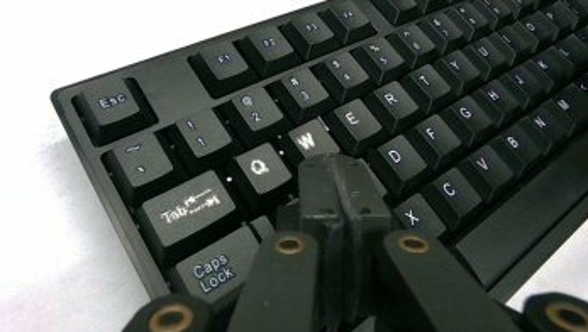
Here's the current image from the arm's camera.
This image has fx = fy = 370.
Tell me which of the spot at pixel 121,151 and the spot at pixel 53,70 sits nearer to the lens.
The spot at pixel 121,151.
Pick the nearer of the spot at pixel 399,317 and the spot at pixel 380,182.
The spot at pixel 399,317.
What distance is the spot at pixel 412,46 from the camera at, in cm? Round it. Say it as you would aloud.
Fifteen centimetres.
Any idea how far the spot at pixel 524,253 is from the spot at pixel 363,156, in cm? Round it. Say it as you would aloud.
Six centimetres.
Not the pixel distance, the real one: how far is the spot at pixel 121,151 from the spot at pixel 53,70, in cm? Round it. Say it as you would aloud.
Six centimetres.
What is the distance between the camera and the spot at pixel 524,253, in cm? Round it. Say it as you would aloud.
Twelve centimetres.
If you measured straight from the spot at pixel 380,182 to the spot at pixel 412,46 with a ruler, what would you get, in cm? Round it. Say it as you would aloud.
Six centimetres.
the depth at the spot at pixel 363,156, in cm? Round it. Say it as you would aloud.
Thirteen centimetres.
